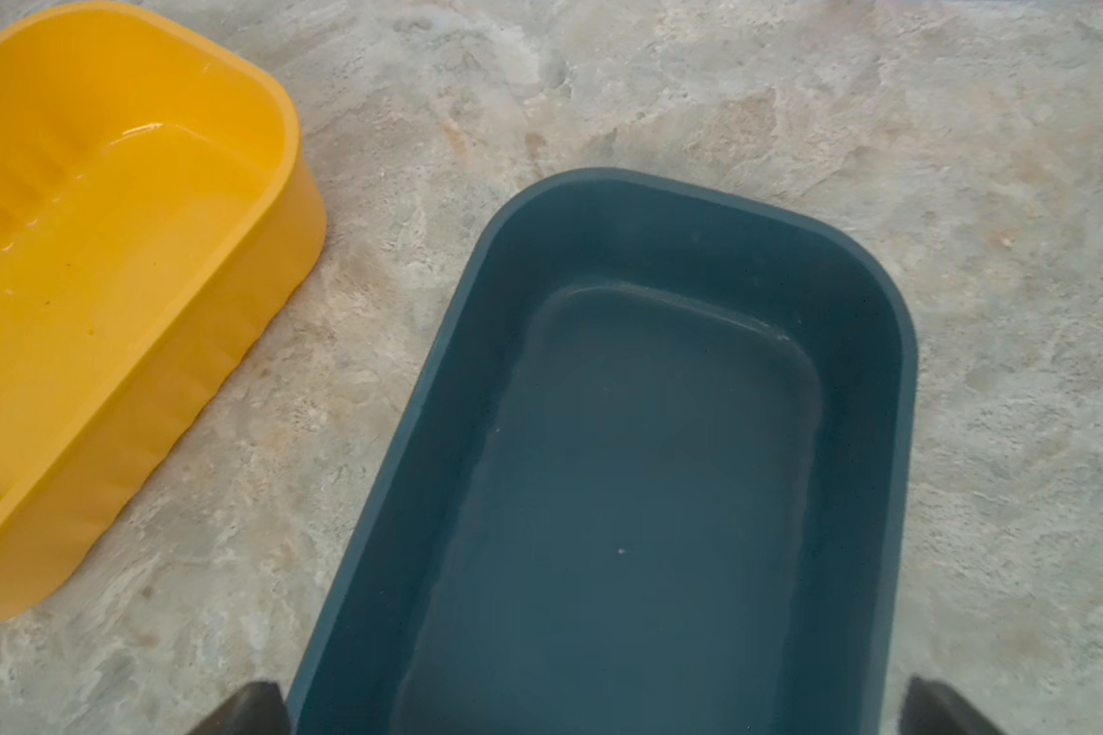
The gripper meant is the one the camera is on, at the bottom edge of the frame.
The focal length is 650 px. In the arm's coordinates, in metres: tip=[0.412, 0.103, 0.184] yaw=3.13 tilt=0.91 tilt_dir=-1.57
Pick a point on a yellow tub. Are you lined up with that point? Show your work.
Yellow tub: at (15, 319)
Spot straight below the gripper: (594, 694)
Gap right in the picture ≈ -0.270 m
Gap up in the picture ≈ 0.149 m
Picture right, in the arm's axes = (cos(yaw), sin(yaw)) = (cos(3.13), sin(3.13)) = (-1.000, 0.012)
Picture up, in the arm's axes = (-sin(yaw), cos(yaw)) = (-0.012, -1.000)
Move = gap right * picture right + gap up * picture up = -0.270 * (-1.000, 0.012) + 0.149 * (-0.012, -1.000) = (0.268, -0.152) m
Goal = tip + move = (0.412, 0.103) + (0.268, -0.152) = (0.680, -0.049) m
Length of the move = sqrt(0.268^2 + (-0.152)^2) = 0.308 m
Lined up (within 0.02 m)? 0.308 >= 0.02, so no
